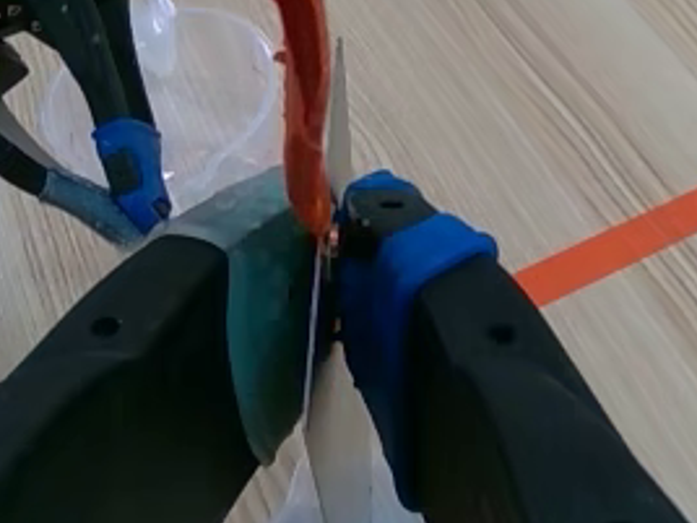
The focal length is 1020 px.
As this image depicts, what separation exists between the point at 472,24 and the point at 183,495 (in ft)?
1.48

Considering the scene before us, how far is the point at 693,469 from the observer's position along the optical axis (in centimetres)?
38.7

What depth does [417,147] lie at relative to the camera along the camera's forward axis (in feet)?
1.58

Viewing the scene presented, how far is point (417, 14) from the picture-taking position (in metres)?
0.53

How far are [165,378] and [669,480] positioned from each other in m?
0.34

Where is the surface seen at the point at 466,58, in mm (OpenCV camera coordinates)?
(60, -103, 507)

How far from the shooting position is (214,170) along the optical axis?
45.3 centimetres

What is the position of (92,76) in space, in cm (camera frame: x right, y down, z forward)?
(-6.7, -4.9, 27.2)

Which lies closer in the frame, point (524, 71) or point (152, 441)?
point (152, 441)

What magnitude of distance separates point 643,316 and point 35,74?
12.62 inches

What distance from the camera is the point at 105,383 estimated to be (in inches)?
3.24

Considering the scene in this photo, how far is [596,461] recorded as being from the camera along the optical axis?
0.238 feet

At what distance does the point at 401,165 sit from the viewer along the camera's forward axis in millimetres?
478

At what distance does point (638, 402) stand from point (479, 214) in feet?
0.36

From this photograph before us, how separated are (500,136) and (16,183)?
265mm

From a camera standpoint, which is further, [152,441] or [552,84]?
[552,84]

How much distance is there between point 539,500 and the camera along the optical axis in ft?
0.23

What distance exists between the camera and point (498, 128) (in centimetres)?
48.2

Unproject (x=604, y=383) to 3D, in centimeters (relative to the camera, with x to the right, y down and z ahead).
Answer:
(10.4, 4.9, 40.9)
